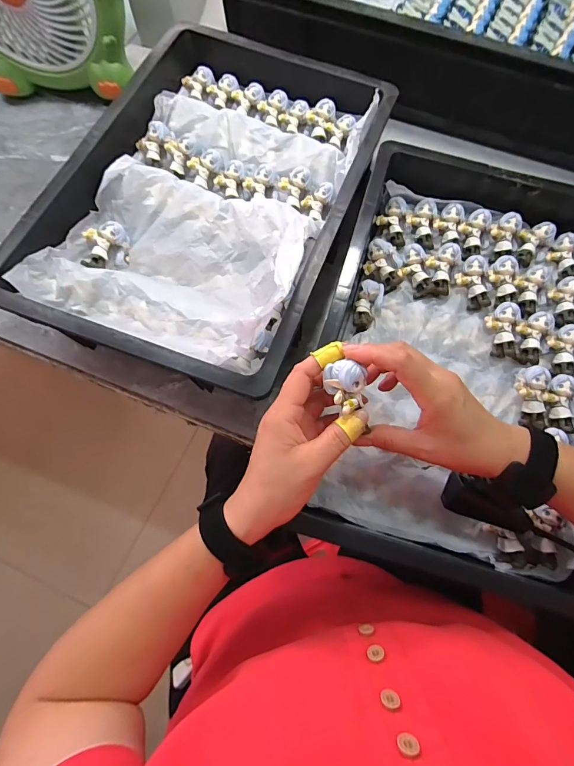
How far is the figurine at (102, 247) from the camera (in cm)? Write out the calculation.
Edges: (83, 237), (129, 237)
Actual span ≈ 5.4 cm
Span in pixels = 129 - 83 = 46 px
Focal length ≈ 370 px
Depth = focal length · actual span / span in pixels = 370 · 5.4 / 46 = 43.4 cm
